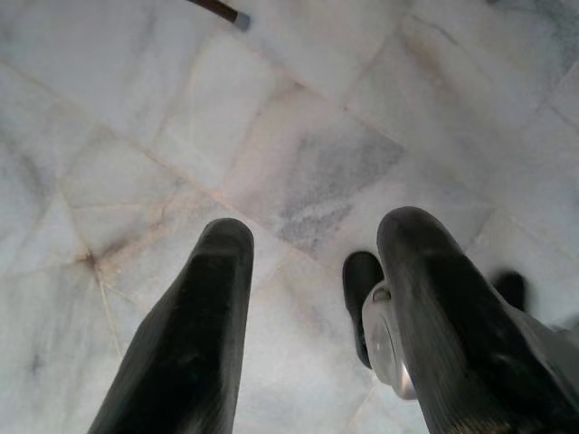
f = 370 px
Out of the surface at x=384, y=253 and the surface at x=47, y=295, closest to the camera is the surface at x=384, y=253.
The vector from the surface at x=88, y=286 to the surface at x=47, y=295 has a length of 0.08m.
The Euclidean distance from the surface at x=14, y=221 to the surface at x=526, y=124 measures 0.93m.
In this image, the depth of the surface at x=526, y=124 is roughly 0.63m.
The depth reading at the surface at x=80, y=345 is 0.66m.
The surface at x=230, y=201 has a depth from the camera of 0.65m.
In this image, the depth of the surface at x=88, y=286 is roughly 0.66m.
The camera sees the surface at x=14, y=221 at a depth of 0.67m.
